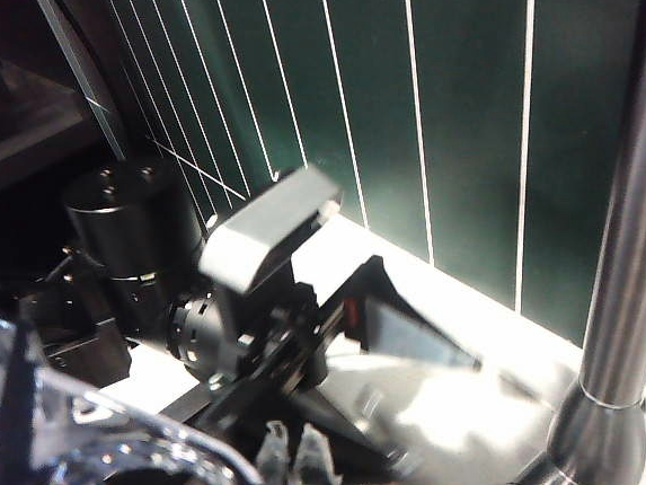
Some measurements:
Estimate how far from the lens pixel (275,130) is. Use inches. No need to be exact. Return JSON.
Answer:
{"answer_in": 20}
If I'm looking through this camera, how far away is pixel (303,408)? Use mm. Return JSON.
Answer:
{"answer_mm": 227}
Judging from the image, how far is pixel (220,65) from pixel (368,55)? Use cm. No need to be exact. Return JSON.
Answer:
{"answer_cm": 25}
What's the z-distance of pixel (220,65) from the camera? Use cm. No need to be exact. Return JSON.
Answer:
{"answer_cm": 54}
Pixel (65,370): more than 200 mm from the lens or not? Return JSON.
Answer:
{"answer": true}
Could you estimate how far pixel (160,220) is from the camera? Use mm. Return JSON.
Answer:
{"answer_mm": 273}
